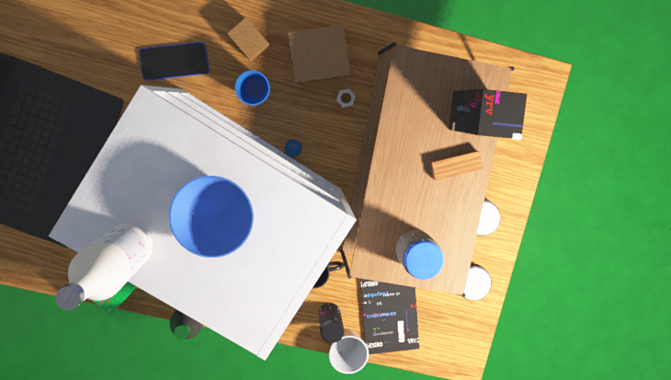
how far is it the book at (389, 316) to the box at (319, 53)
Tell me briefly. Answer: 2.1 feet
between the can at (331, 323) and the spot at (245, 366) which is further from camera
Tell me briefly. Answer: My answer is the spot at (245, 366).
What's nearer the camera in this picture, the spot at (341, 14) or the spot at (157, 247)? Tell me briefly. Answer: The spot at (157, 247) is the nearer one.
the depth at the spot at (129, 297)? Tell me briefly. Answer: Depth: 5.1 feet.
